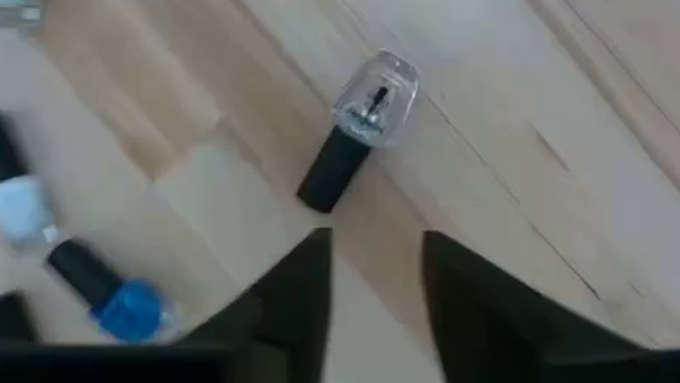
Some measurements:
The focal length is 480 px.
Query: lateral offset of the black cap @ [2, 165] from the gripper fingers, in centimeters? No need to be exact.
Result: left by 15 centimeters
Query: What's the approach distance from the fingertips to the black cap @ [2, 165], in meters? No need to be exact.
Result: 0.09 meters
